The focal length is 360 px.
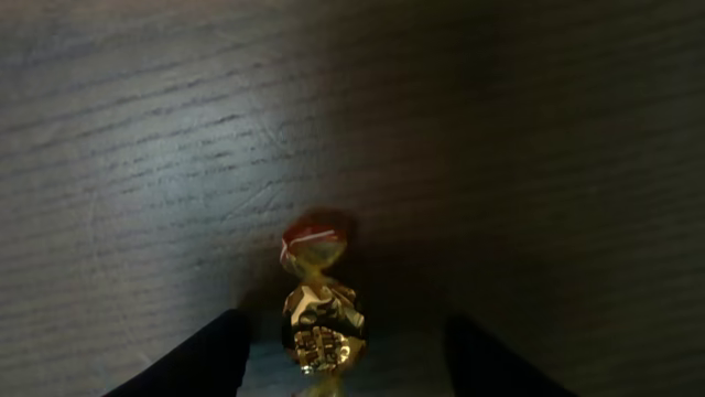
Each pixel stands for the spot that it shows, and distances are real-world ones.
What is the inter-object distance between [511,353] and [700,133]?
81mm

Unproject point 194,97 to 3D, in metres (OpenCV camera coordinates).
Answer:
(-0.038, -0.025, 0.087)

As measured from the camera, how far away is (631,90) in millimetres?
92

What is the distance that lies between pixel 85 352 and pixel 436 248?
3.97 inches

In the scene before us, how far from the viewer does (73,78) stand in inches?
3.33

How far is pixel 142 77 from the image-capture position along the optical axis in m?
0.09

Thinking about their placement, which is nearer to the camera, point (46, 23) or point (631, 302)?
point (46, 23)

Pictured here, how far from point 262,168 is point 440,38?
54 millimetres

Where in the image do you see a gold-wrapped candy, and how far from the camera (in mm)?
(316,322), 81 mm

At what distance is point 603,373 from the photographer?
108mm

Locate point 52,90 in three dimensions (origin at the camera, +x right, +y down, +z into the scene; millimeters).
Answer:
(-71, -26, 85)

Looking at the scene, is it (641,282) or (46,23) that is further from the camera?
(641,282)

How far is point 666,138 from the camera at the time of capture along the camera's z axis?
3.72 inches

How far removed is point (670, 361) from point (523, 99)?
0.09 m

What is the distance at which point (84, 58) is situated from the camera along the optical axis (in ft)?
0.28

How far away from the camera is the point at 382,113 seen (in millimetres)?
89

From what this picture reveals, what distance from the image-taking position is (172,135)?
89mm
